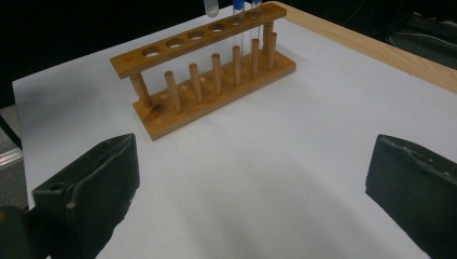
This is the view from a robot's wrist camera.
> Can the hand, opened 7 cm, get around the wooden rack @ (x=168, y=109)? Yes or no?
no
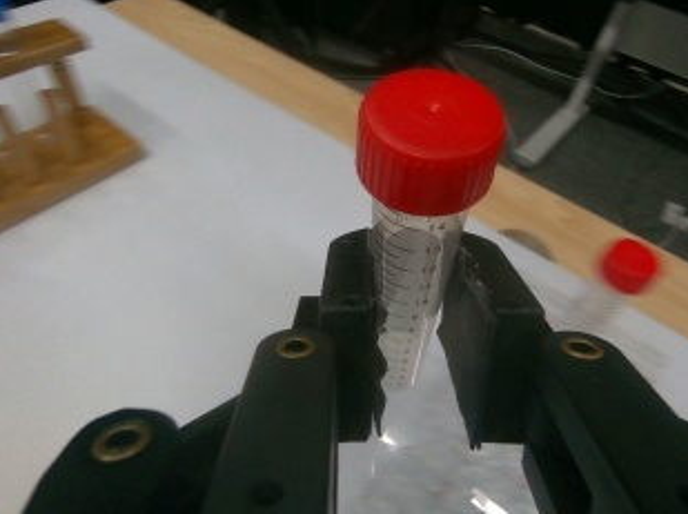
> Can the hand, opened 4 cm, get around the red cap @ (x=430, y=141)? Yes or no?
yes
